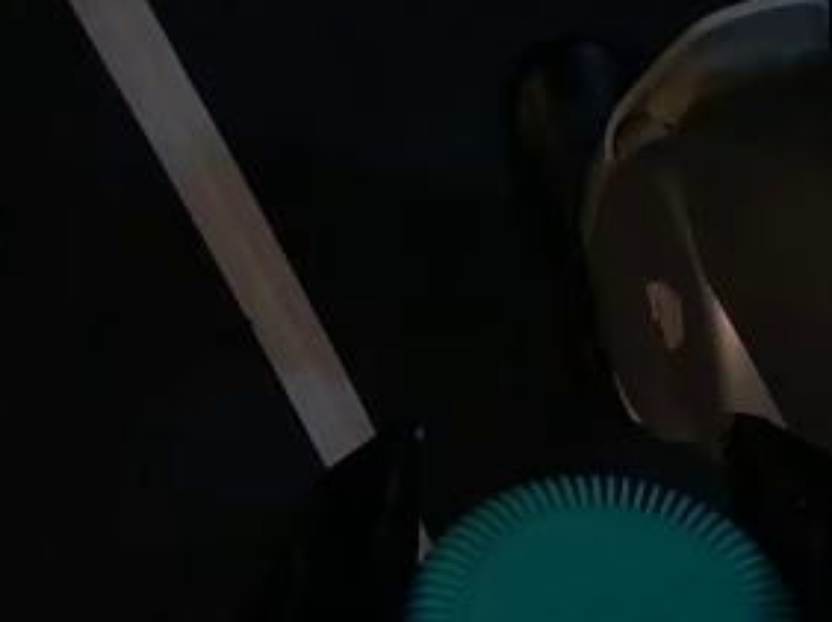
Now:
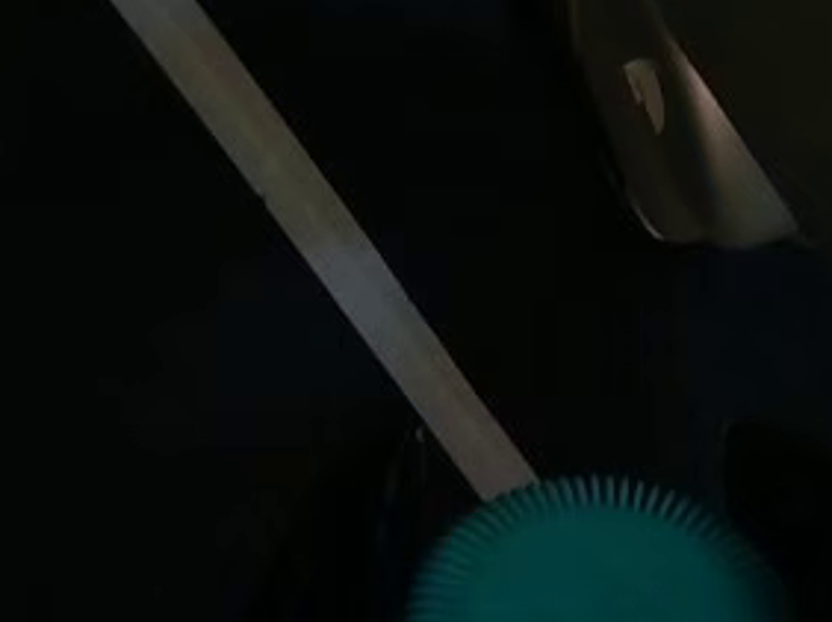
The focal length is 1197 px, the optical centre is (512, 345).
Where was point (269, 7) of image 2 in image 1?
[285, 142]
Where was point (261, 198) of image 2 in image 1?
[247, 319]
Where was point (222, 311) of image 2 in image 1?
[192, 421]
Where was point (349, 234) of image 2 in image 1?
[327, 365]
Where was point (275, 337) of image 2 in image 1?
[240, 454]
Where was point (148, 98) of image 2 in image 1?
[155, 210]
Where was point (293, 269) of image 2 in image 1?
[268, 391]
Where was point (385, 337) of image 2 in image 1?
hidden
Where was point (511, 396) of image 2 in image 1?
hidden
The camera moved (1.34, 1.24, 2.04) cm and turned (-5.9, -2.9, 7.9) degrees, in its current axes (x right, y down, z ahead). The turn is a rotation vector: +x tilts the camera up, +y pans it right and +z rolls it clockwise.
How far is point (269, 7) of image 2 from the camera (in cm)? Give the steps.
Same point in image 1: (285, 142)
Lens distortion: small
Without the rotation = (285, 142) rotated by (5.9, 2.9, -7.9) degrees = (308, 45)
Disparity in x = 308 − 269 = 39 px
Pixels from centre = 308 − 512 = -204 px
Depth = (focal length × move right − pixels from centre × move ahead) ÷ disparity = (1197 × 1.34 − (-204) × 2.04) ÷ 39 = (1603.98 − (-416.16)) ÷ 39 = 2020.14 ÷ 39 = 51.8 cm
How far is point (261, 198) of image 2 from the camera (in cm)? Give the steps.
Same point in image 1: (247, 319)
Lens distortion: small
Without the rotation = (247, 319) rotated by (5.9, 2.9, -7.9) degrees = (299, 229)
Disparity in x = 299 − 261 = 38 px
Pixels from centre = 299 − 512 = -213 px
Depth = (focal length × move right − pixels from centre × move ahead) ÷ disparity = (1197 × 1.34 − (-213) × 2.04) ÷ 38 = (1603.98 − (-434.52)) ÷ 38 = 2038.5 ÷ 38 = 53.6 cm
